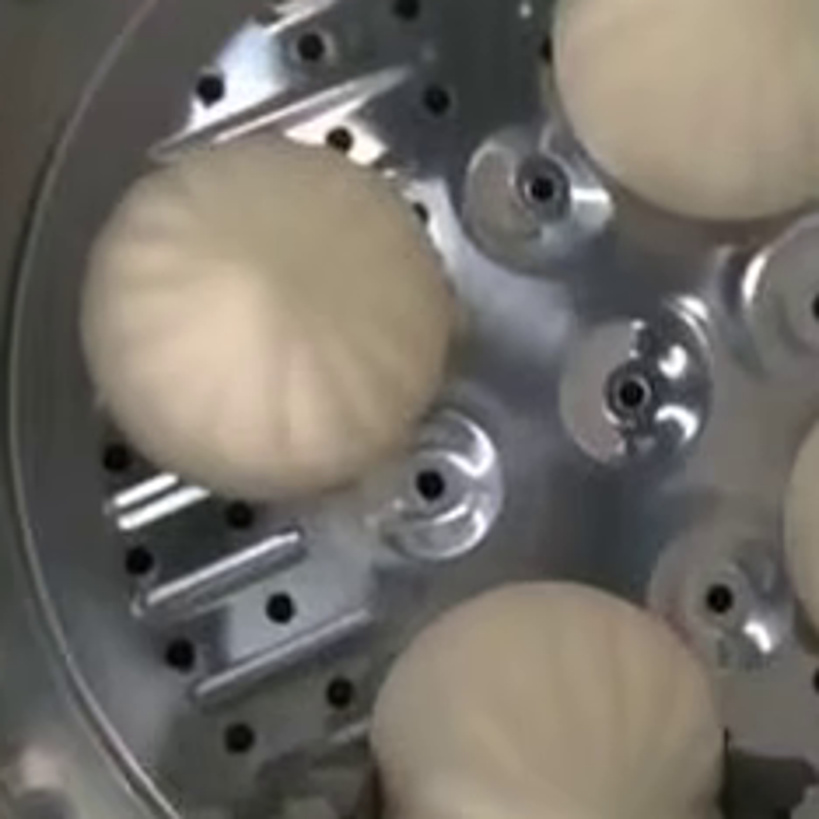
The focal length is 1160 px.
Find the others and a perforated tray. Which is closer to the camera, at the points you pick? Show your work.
Others: at (267, 316), depth ≈ 21.8 cm
Perforated tray: at (624, 397), depth ≈ 26.6 cm
Depths: 21.8 < 26.6
Closer: others
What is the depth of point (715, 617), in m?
0.266
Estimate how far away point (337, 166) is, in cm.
23.3
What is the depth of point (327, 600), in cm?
26.1
